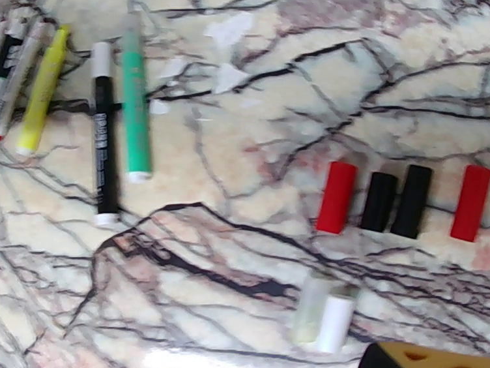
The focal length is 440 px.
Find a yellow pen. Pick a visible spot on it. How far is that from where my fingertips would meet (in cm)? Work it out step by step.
Where the fingertips would meet: at (193, 344), depth ≈ 9.0 cm
Yellow pen: at (54, 58), depth ≈ 37.8 cm
Ahead = object depth - fingertip depth = 37.8 - 9.0 = 28.8 cm
Right of the fingertips ≈ -11.7 cm
Down from the fingertips ≈ -10.9 cm
Straight-line distance = sqrt(ahead^2 + right^2 + down^2) = sqrt(28.8^2 + (-11.7)^2 + (-10.9)^2) = 32.9 cm
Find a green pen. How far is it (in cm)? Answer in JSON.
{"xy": [135, 106], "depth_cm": 31.1}
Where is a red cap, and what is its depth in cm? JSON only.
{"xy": [337, 195], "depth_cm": 21.9}
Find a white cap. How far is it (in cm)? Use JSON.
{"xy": [100, 55], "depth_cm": 34.1}
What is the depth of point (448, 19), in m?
0.218
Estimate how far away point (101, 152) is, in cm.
31.3
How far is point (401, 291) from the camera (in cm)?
19.9
